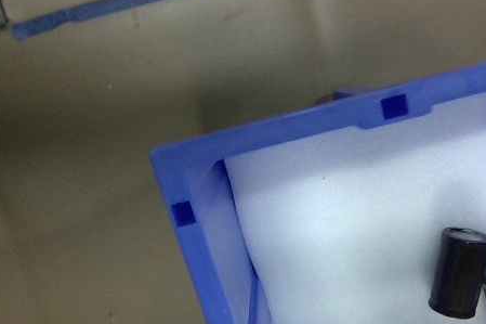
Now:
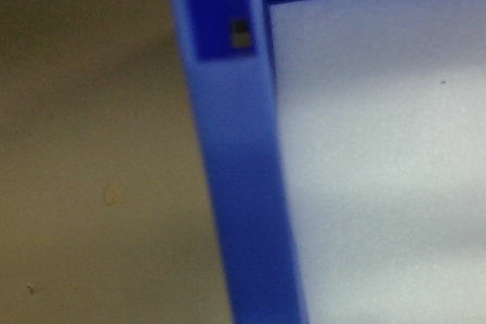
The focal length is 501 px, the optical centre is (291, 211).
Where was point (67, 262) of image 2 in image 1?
[131, 295]
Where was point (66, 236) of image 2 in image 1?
[129, 279]
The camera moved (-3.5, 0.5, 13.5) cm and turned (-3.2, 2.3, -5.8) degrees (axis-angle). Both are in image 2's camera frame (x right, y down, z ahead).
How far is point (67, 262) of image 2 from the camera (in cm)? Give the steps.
In image 1: (131, 295)
Lens distortion: small
Without the rotation = (131, 295) rotated by (3.2, -2.3, 5.8) degrees = (103, 250)
Shift in x = 103 - 67 = 36 px
Pixels from centre = 103 - 291 = -188 px
Depth = (focal length × move right - pixels from centre × move ahead) / shift = (501 × (-3.5) - (-188) × 13.5) / 36 = (-1753.5 - (-2538)) / 36 = 784.5 / 36 = 21.8 cm
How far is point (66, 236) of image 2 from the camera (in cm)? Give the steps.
In image 1: (129, 279)
Lens distortion: small
Without the rotation = (129, 279) rotated by (3.2, -2.3, 5.8) degrees = (103, 234)
Shift in x = 103 - 66 = 37 px
Pixels from centre = 103 - 291 = -188 px
Depth = (focal length × move right - pixels from centre × move ahead) / shift = (501 × (-3.5) - (-188) × 13.5) / 37 = (-1753.5 - (-2538)) / 37 = 784.5 / 37 = 21.2 cm
